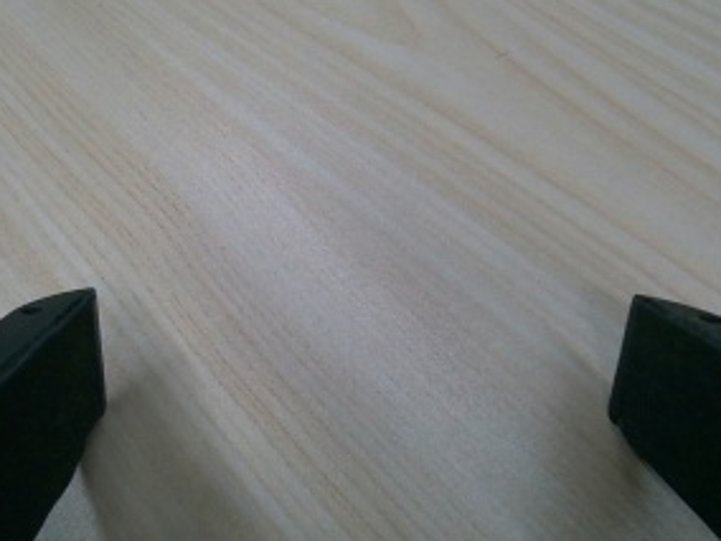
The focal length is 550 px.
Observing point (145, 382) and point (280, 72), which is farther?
point (280, 72)

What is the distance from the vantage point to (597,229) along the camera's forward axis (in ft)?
0.396

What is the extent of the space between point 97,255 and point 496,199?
0.085 m

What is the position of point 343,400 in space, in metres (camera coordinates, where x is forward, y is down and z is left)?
(0.099, 0.023, 0.003)

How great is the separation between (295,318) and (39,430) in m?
0.052

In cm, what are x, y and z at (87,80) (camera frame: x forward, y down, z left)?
(12.9, -4.7, 6.7)

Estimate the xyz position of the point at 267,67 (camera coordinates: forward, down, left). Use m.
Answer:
(0.135, -0.050, 0.023)

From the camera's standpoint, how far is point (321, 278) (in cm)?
11.0

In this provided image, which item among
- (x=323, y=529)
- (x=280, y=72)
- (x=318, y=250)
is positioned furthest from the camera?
(x=280, y=72)

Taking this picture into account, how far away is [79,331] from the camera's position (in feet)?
0.233

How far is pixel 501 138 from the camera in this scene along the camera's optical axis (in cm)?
13.0

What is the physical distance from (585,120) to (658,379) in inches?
2.86

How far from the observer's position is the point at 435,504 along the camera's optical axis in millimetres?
93

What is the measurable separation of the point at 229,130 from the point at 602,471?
101 millimetres

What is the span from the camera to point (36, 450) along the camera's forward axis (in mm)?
61

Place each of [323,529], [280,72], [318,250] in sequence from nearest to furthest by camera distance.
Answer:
[323,529], [318,250], [280,72]

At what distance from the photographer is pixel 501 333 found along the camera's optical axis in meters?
0.108

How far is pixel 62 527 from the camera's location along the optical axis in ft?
0.278

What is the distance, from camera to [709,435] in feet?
0.250

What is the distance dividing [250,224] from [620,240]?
7.7 cm

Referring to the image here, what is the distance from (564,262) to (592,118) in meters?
0.041

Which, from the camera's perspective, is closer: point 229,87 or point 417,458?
point 417,458

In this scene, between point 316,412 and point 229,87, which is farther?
point 229,87
